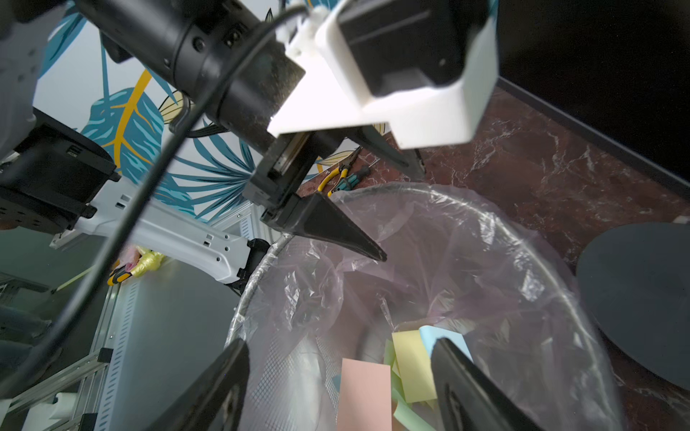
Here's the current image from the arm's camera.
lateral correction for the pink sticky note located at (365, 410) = right
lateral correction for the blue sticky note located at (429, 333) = right
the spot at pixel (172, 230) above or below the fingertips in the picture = above
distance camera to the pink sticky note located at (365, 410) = 232 millimeters
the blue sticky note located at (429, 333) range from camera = 292 millimeters
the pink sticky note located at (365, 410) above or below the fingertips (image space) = below
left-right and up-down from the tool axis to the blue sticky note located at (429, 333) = 108 millimeters right, 165 millimeters down
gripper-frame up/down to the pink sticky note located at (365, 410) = 175 millimeters down
